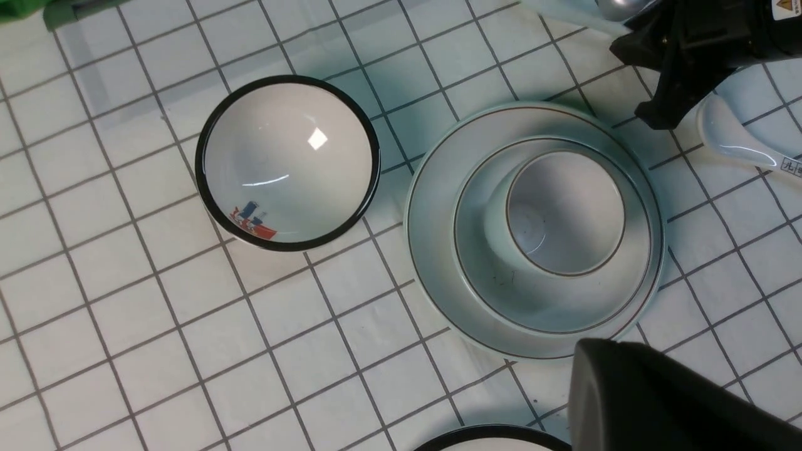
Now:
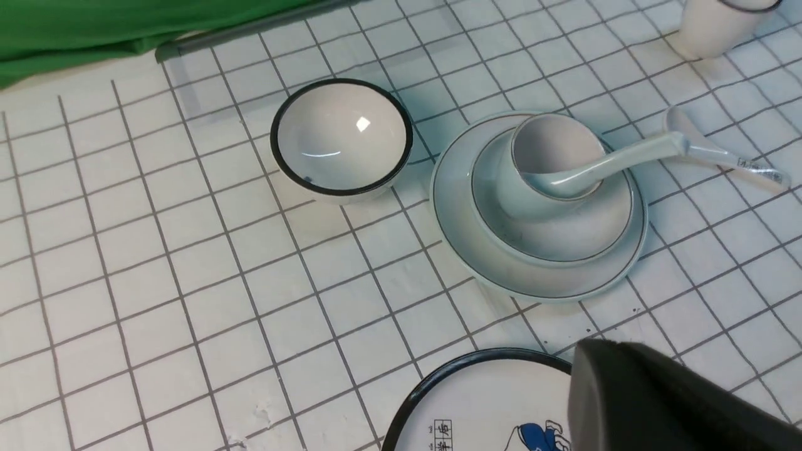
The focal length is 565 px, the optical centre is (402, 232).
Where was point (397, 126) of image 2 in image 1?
[360, 146]
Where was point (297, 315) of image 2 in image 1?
[248, 377]
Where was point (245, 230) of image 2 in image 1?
[179, 270]
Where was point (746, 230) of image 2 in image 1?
[779, 251]
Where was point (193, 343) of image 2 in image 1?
[129, 416]
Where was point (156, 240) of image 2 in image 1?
[72, 287]
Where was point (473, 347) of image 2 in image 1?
[454, 411]
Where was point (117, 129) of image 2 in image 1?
[7, 132]
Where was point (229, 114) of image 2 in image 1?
[147, 106]
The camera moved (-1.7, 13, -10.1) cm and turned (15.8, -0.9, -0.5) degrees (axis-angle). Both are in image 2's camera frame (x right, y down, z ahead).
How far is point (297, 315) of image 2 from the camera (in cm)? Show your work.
Same point in image 1: (248, 377)
Lens distortion: small
Without the rotation = (248, 377) rotated by (-15.8, 0.9, 0.5) degrees = (238, 558)
Parallax in y = 558 - 315 = 243 px
Pixels from centre = 558 - 232 = 326 px
Depth = (focal length · move down - pixels from centre · move ahead) / parallax = (565 · 13 - 326 · (-10.1)) / 243 = (7345 - (-3292.6)) / 243 = 10637.6 / 243 = 43.8 cm
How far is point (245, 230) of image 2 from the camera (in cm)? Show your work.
Same point in image 1: (179, 270)
Lens distortion: small
Without the rotation = (179, 270) rotated by (-15.8, 0.9, 0.5) degrees = (175, 431)
Parallax in y = 431 - 230 = 201 px
Pixels from centre = 431 - 232 = 199 px
Depth = (focal length · move down - pixels from centre · move ahead) / parallax = (565 · 13 - 199 · (-10.1)) / 201 = (7345 - (-2009.9)) / 201 = 9354.9 / 201 = 46.5 cm
